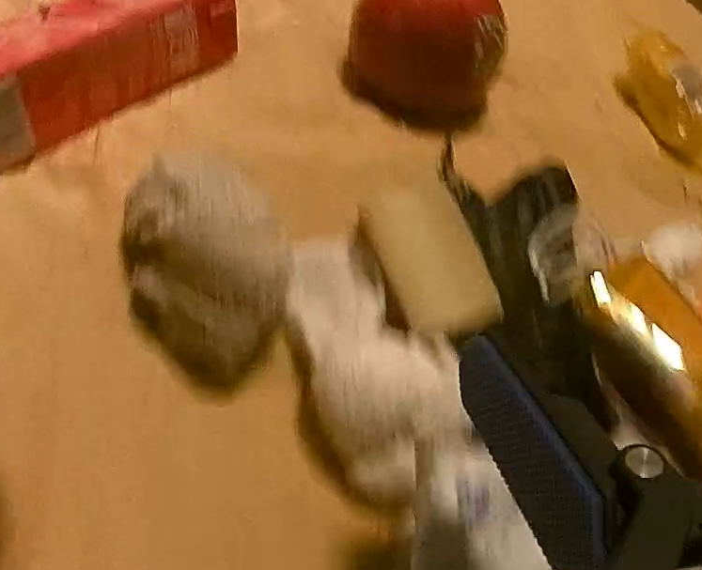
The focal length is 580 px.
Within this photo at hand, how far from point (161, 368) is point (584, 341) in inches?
5.07

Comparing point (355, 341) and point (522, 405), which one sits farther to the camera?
point (355, 341)

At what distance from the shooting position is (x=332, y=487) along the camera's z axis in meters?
0.169

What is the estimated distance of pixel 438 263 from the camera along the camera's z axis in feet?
0.613

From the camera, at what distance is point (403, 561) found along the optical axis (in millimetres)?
163

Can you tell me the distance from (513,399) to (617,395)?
0.083 meters

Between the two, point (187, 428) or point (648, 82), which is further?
point (648, 82)

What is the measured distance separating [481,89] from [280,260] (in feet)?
0.484

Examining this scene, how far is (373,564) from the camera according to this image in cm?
16.0

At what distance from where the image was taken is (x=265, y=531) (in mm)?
156

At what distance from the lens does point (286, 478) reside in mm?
166

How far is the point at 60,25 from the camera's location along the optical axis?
0.184 m

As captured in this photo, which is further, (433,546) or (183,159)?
(183,159)

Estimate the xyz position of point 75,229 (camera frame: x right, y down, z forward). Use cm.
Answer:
(-9.4, -1.7, 18.2)

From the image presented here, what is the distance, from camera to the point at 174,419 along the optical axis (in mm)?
163

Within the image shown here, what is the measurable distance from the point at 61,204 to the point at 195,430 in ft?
0.308

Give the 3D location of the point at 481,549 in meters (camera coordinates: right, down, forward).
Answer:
(0.032, 0.060, 0.119)

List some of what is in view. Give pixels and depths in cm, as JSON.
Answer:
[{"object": "red carton", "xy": [82, 68], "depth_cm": 18.9}, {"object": "grey wad", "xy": [204, 265], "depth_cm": 16.5}, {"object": "gold packet", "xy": [674, 363], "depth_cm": 15.2}, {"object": "red ball", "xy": [429, 39], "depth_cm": 23.2}]
